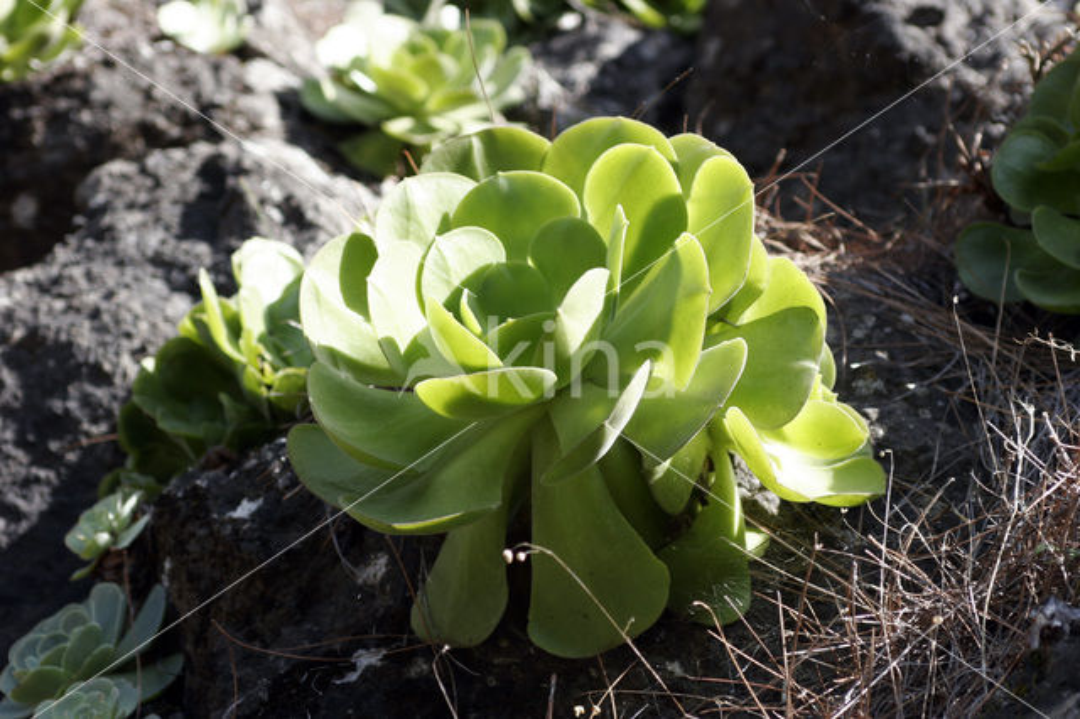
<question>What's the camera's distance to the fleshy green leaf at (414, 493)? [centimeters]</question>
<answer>approx. 63.2cm</answer>
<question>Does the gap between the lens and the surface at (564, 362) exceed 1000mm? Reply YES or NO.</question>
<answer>NO</answer>
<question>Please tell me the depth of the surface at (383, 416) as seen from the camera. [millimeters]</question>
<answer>approx. 643mm</answer>
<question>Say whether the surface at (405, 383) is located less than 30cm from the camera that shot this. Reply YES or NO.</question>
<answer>NO</answer>
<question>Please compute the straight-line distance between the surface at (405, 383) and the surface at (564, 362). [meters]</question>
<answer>approx. 0.070m</answer>
